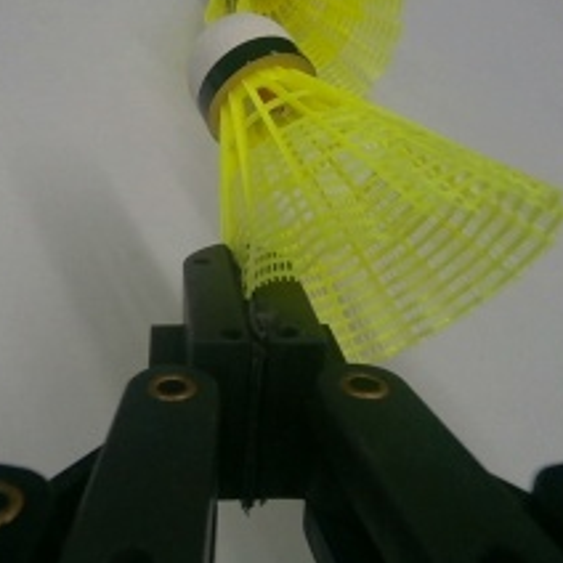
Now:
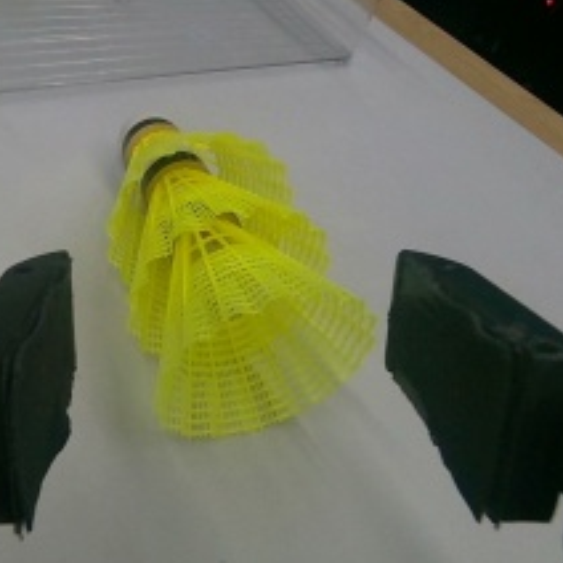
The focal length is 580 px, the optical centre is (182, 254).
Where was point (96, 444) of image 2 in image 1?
[189, 160]
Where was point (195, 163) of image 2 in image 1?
out of view
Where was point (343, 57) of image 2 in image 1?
out of view
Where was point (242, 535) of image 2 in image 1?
hidden
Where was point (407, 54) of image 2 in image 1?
out of view
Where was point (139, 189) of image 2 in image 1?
out of view
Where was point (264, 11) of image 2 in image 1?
out of view
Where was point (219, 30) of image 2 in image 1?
out of view
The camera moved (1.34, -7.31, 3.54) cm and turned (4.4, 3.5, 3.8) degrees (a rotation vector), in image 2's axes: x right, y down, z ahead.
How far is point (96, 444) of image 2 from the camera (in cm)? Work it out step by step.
Match in image 1: (189, 160)
Lens distortion: small
With the camera's turn undone = (189, 160) rotated by (-4.4, -3.5, -3.8) degrees = (149, 206)
Shift in y = 206 - 444 = -238 px
Pixels from centre = 206 - 254 = -48 px
Depth = (focal length × move down - pixels from centre × move ahead) / shift = (580 × (-7.31) - (-48) × 3.54) / (-238) = (-4239.8 - (-169.92)) / (-238) = -4069.88 / (-238) = 17.1 cm
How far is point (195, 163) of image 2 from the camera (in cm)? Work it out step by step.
Match in image 1: out of view, so can't triangulate
Estimated depth ≈ 19.9 cm
